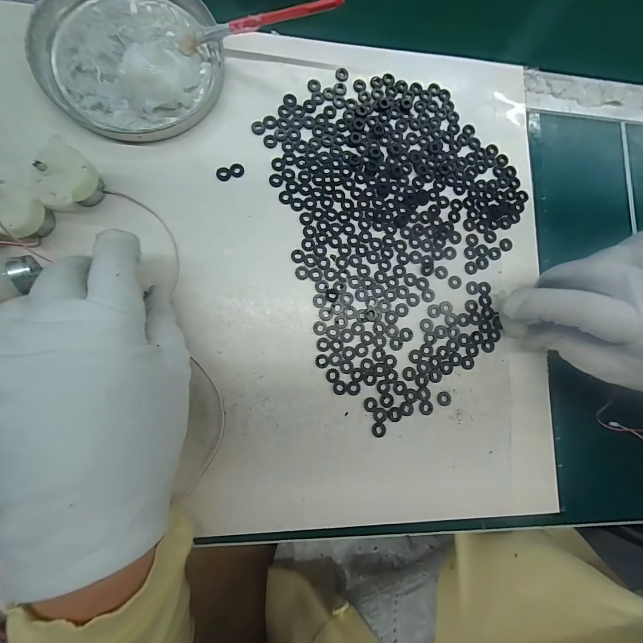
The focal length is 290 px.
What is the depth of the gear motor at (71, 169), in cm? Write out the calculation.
Endpoints: (59, 136), (59, 210)
Actual size ≈ 4.9 cm
Apparent size = 210 - 136 = 74 px
Depth = focal length × actual size / apparent size = 290 × 4.9 / 74 = 19.2 cm
